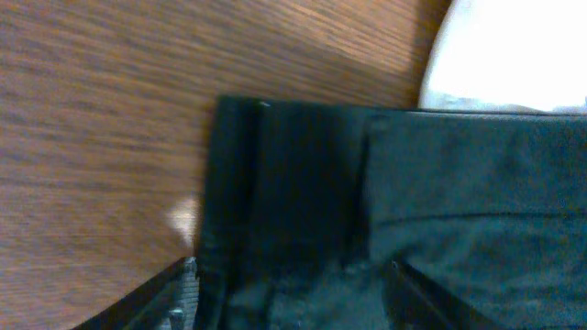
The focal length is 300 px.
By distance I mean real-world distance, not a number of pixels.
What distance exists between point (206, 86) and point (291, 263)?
73mm

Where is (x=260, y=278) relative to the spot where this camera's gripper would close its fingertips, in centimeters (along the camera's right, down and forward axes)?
(-1.1, 0.8, 1.7)

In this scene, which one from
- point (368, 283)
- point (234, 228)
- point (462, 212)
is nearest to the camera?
point (234, 228)

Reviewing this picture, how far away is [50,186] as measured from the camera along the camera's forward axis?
78 millimetres

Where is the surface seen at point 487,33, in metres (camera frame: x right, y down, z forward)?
(0.087, -0.058, 0.130)

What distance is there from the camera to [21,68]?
73 millimetres

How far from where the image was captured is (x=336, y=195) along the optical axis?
12.1 cm

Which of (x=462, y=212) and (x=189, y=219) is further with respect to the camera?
(x=462, y=212)

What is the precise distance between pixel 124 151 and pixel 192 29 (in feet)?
0.137

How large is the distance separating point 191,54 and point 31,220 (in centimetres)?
6.3

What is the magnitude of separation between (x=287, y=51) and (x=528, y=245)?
195mm

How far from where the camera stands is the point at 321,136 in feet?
0.372

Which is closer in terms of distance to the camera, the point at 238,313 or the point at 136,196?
the point at 136,196

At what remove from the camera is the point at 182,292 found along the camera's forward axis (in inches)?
3.24

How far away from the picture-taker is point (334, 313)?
0.429 ft

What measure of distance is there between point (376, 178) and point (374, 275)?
1.78 inches

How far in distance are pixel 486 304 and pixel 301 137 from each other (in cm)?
16.3

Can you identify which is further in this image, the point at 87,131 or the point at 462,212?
the point at 462,212

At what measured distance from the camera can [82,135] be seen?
0.263 ft

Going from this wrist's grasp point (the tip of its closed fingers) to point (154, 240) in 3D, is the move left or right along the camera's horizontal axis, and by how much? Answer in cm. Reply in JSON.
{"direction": "left", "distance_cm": 4.2}

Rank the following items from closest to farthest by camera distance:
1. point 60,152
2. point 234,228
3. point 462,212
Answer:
point 60,152
point 234,228
point 462,212

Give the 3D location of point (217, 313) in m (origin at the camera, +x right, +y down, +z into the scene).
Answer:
(-0.026, 0.053, 0.105)

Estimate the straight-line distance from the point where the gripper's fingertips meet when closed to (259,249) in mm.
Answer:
20

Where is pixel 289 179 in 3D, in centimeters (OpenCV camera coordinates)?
(-0.1, 0.6, 11.1)

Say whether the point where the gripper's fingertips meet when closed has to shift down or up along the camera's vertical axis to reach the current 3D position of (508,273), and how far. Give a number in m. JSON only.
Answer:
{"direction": "down", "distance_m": 0.033}

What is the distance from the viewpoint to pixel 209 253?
0.100 meters

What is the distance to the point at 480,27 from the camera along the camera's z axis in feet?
0.421
